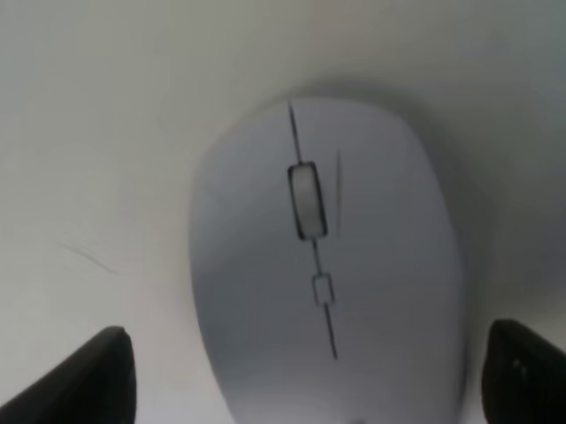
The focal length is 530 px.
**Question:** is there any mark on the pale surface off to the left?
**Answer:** yes, there's a faint thin scratch or line on it.

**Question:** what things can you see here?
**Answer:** a light grey computer mouse on a pale surface, with two dark gripper tips at the bottom corners.

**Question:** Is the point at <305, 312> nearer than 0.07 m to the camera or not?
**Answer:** no

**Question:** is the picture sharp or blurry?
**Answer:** blurry

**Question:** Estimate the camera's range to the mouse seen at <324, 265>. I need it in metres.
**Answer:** about 0.120 m

